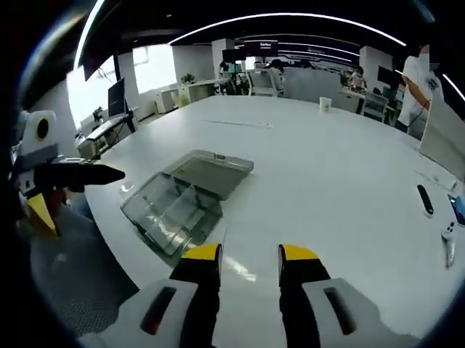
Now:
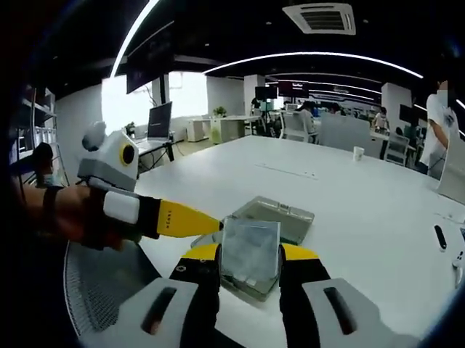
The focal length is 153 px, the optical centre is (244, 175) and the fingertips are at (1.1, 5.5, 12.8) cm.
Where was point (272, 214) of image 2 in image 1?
[207, 166]
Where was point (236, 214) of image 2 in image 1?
[168, 170]
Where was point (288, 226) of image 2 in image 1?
[220, 177]
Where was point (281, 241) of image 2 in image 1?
[203, 193]
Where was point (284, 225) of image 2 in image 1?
[216, 176]
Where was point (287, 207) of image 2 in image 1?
[223, 157]
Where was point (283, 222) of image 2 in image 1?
[216, 174]
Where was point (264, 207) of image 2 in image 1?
[202, 160]
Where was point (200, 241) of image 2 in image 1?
[131, 201]
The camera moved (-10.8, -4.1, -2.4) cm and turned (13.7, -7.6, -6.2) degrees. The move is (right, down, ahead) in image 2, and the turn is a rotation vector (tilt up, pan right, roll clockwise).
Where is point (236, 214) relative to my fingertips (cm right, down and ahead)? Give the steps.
Same point in image 1: (168, 170)
Lens distortion: too large to triangulate
Estimated depth ≈ 34.6 cm
Right of the camera ≈ -1.9 cm
Down from the camera ≈ 9.1 cm
From the fingertips = (right, down, depth) − fingertips = (-1.9, 9.1, 34.6) − (1.1, 5.5, 12.8) = (-3.0, 3.6, 21.8) cm
Between the fingers? no
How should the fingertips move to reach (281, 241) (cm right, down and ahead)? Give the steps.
Same point in image 1: (203, 193)
Lens distortion: too large to triangulate
Estimated depth ≈ 26.2 cm
Right of the camera ≈ 6.9 cm
Down from the camera ≈ 12.4 cm
From the fingertips = (right, down, depth) − fingertips = (6.9, 12.4, 26.2) − (1.1, 5.5, 12.8) = (5.8, 6.9, 13.4) cm
Between the fingers? no
